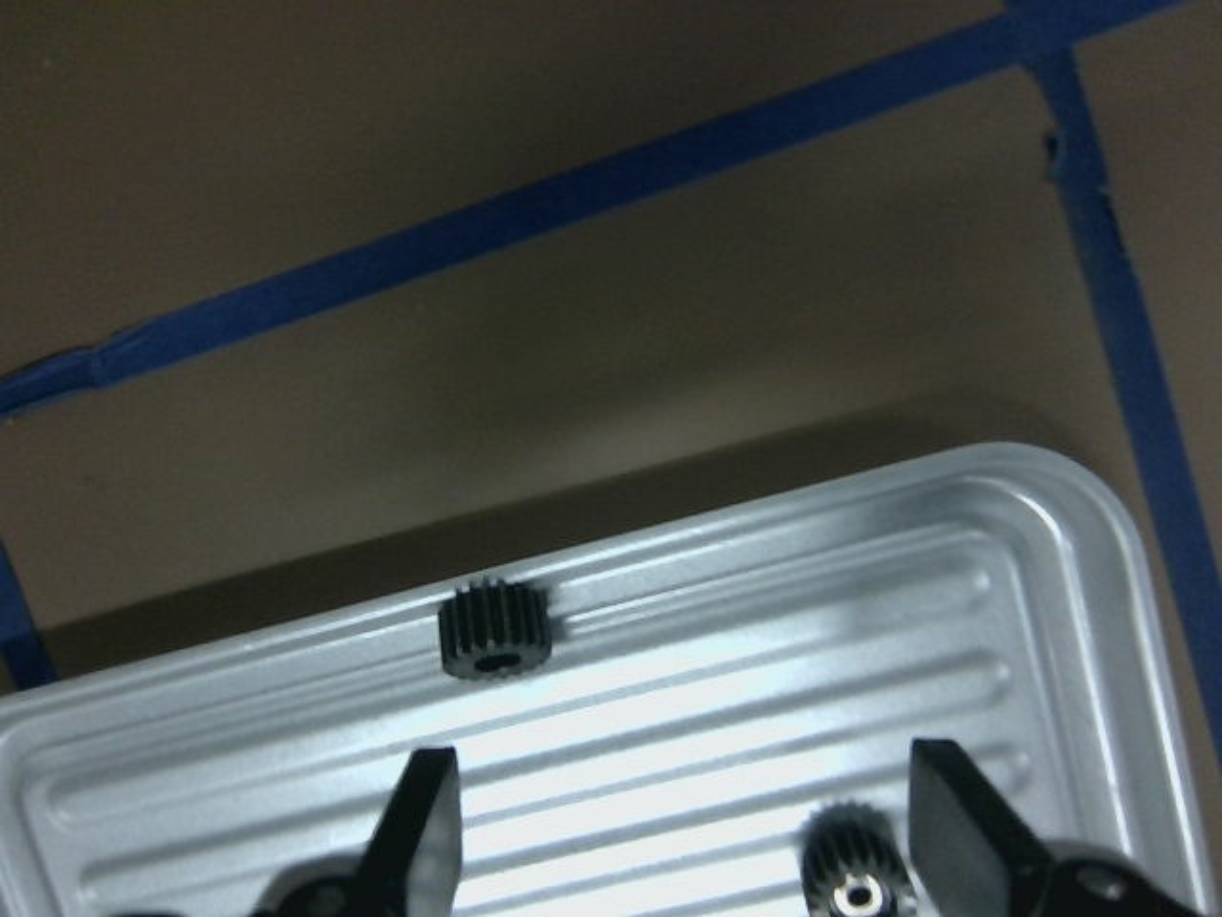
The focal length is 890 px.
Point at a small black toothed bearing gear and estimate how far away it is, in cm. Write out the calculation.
Pixel: (493, 625)
Opposite edges: (439, 635), (549, 624)
Size in the image = √((549 − 439)² + (635 − 624)²) = 111 px
Real size ≈ 2.1 cm
Depth = focal length × real size / size in the image = 890 × 2.1 / 111 = 16.8 cm
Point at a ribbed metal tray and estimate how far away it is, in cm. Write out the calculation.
Pixel: (753, 660)
Opposite edges: (32, 692), (1166, 676)
Size in the image = √((1166 − 32)² + (692 − 676)²) = 1134 px
Real size ≈ 23.1 cm
Depth = focal length × real size / size in the image = 890 × 23.1 / 1134 = 18.1 cm
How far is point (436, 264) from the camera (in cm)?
18.3
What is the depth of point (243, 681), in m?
0.19
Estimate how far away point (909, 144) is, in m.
0.17
